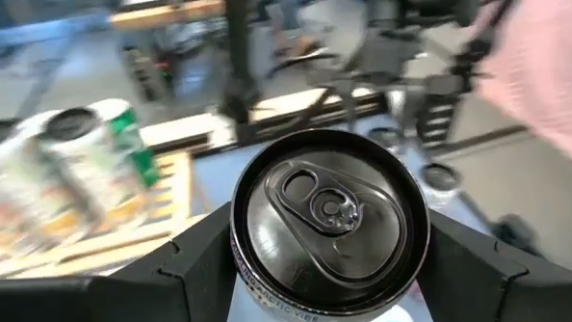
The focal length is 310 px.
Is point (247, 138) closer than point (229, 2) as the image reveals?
No

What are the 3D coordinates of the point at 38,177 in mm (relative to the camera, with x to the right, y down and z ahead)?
(-259, 18, 329)

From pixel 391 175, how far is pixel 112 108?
356 mm

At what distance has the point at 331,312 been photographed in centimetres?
7.7

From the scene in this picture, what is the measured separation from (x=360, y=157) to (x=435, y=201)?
0.355 meters

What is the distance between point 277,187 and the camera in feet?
0.311

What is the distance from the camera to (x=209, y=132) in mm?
799

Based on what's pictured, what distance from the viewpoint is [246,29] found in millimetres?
618

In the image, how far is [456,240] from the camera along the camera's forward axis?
0.243ft

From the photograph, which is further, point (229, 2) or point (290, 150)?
point (229, 2)

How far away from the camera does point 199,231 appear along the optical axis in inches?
3.19

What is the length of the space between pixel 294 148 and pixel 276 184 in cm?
1.5

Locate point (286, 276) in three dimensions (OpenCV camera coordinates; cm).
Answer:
(0.0, 3.1, 8.4)

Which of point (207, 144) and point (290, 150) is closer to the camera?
point (290, 150)

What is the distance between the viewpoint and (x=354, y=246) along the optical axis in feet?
0.286

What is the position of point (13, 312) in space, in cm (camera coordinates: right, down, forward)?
(-3.2, 1.8, 3.7)

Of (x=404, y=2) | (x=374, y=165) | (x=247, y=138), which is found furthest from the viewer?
(x=247, y=138)

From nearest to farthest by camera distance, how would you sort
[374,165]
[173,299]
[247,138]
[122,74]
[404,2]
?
1. [173,299]
2. [374,165]
3. [404,2]
4. [247,138]
5. [122,74]

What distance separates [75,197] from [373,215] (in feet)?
1.299

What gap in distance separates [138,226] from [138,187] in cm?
5.7

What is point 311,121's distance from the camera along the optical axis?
762 millimetres

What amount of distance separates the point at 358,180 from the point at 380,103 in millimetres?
740

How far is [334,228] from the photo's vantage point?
3.47 inches
